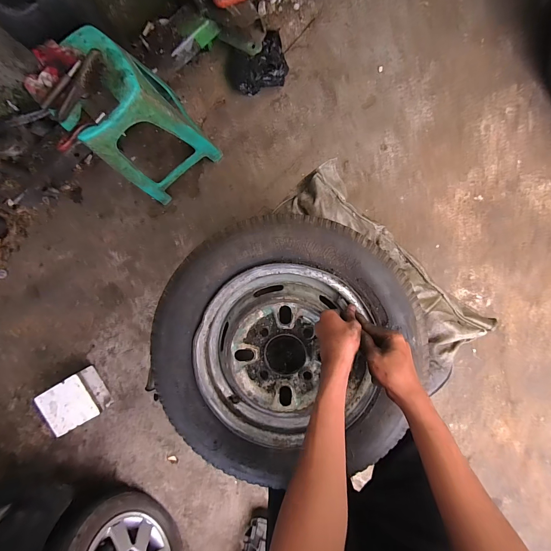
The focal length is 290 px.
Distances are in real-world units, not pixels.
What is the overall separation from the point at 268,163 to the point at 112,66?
0.58 m

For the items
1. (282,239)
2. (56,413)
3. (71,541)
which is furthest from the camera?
(56,413)

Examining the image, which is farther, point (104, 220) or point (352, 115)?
point (104, 220)

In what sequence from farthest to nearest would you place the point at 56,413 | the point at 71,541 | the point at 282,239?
1. the point at 56,413
2. the point at 71,541
3. the point at 282,239

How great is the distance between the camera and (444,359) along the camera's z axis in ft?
1.89

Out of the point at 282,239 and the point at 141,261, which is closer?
the point at 282,239

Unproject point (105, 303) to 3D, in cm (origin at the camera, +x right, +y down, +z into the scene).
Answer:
(-73.4, 12.2, 123.9)

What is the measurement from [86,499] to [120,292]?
2.694 ft

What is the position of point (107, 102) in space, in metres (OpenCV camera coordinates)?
(-0.417, -0.430, 0.714)

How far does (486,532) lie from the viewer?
30.1cm

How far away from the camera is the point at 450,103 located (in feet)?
3.47

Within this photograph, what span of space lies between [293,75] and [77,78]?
743 mm

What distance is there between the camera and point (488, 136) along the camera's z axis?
1.05 m

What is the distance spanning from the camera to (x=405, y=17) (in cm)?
104.0

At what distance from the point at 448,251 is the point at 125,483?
168.3 centimetres

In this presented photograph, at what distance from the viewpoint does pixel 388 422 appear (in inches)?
19.67

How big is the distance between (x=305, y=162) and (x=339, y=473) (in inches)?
41.27

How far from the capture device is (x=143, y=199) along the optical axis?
122.2cm

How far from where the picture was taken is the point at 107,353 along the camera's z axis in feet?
4.07

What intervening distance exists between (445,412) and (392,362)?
100.5 cm

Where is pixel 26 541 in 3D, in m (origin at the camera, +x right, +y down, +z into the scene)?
(-0.756, 0.807, 0.869)

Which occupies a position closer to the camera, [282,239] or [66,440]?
[282,239]

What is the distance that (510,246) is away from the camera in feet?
3.51
